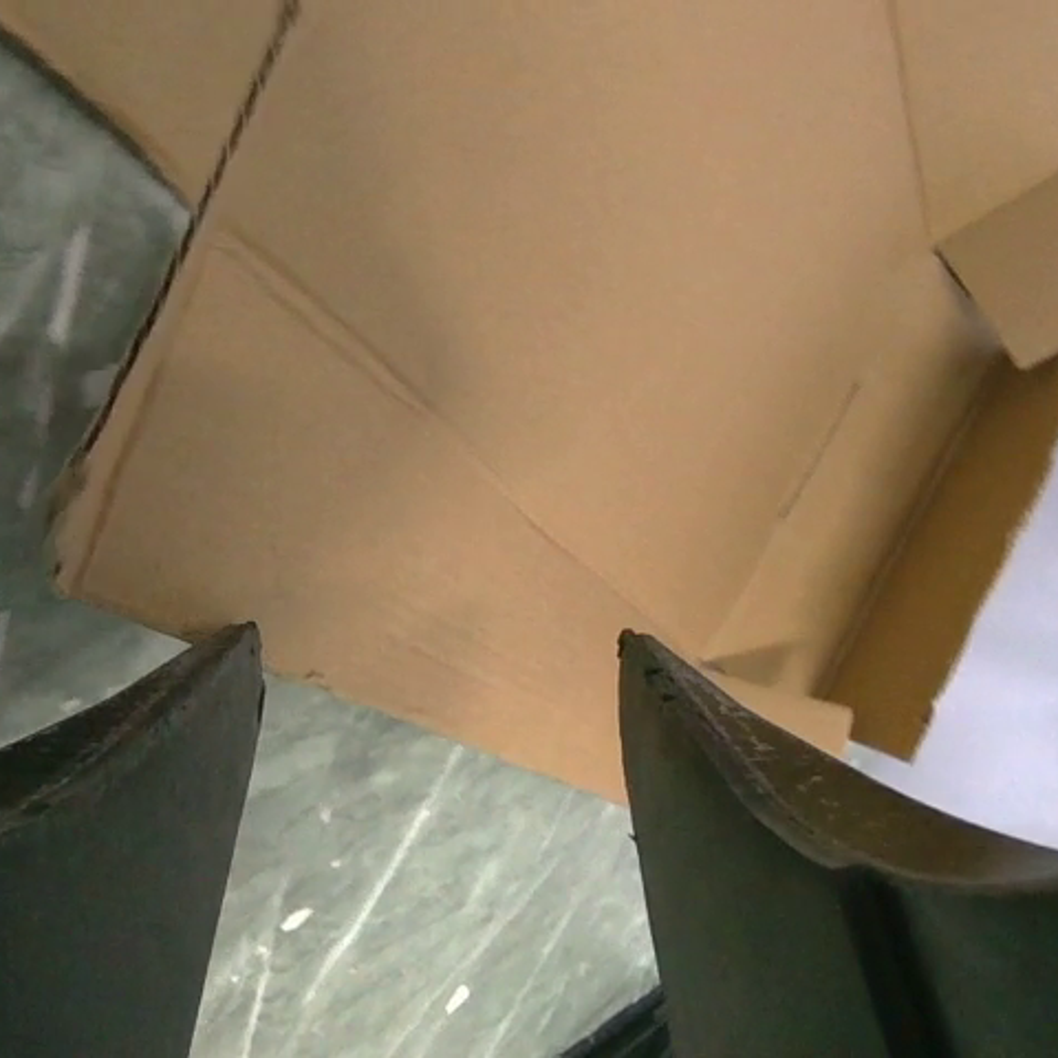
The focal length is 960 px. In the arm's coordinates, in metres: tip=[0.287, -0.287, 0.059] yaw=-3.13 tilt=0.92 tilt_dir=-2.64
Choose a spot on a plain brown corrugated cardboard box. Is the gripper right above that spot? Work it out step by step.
Plain brown corrugated cardboard box: pixel (571, 384)
Where the gripper would land: (268, 554)
Gap right in the image ~ 0.088 m
Gap up in the image ~ 0.010 m
Image right, in the arm's axes = (cos(yaw), sin(yaw)) = (cos(-3.13), sin(-3.13)) = (-1.000, -0.012)
Image up, in the arm's axes = (-sin(yaw), cos(yaw)) = (0.012, -1.000)
Move = gap right * image right + gap up * image up = 0.088 * (-1.000, -0.012) + 0.010 * (0.012, -1.000) = (-0.088, -0.011) m
Goal = tip + move = (0.287, -0.287) + (-0.088, -0.011) = (0.199, -0.298) m
Distance to move = sqrt((-0.088)**2 + (-0.011)**2) = 0.089 m
Lined up (within 0.02 m)? 0.089 >= 0.02, so no
